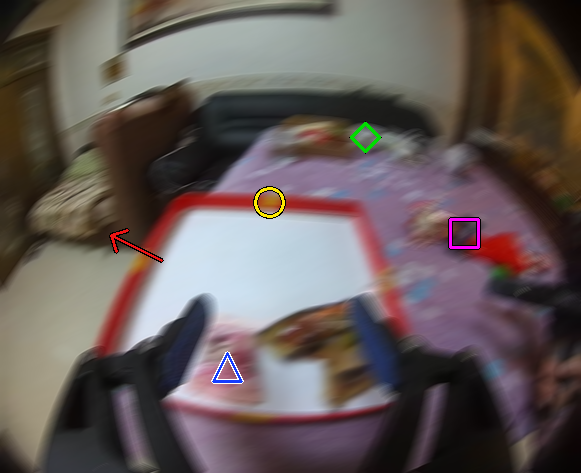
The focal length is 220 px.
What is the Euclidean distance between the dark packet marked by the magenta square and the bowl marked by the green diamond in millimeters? 396 millimetres
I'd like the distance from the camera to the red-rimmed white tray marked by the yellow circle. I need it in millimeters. 309 millimetres
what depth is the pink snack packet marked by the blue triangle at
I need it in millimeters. 138 millimetres
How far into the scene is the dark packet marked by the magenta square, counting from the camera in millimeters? 254 millimetres
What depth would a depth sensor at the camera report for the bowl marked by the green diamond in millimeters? 539 millimetres
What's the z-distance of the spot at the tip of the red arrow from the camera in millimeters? 1220 millimetres
